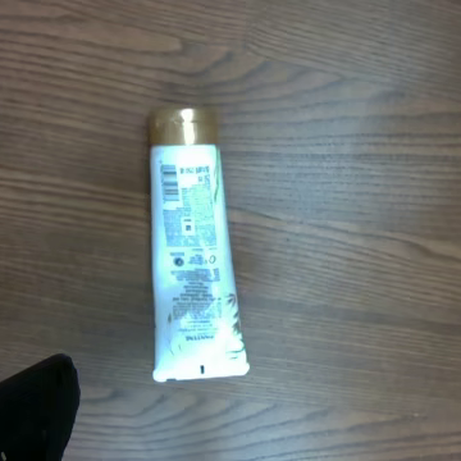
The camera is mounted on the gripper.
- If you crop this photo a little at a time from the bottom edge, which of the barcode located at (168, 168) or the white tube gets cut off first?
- the white tube
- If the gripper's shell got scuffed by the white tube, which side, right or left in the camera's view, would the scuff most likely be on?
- left
